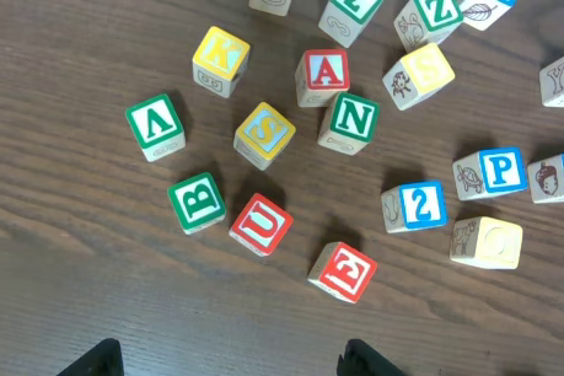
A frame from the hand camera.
With y measured downward from the top of the image, whose center has the lower y number, the separate green-bordered cube @ (155, 123) or the wooden letter block @ (220, 59)?
Options: the wooden letter block | the separate green-bordered cube

the wooden letter block

Moving a pointer rightward across the image, is the red-bordered cube @ (264, 221) reached after the separate green-bordered cube @ (155, 123)?
Options: no | yes

yes

In the camera image, which one lacks the other on its right side: the separate green-bordered cube @ (155, 123) or the yellow cube @ (264, 133)?
Options: the separate green-bordered cube | the yellow cube

the yellow cube

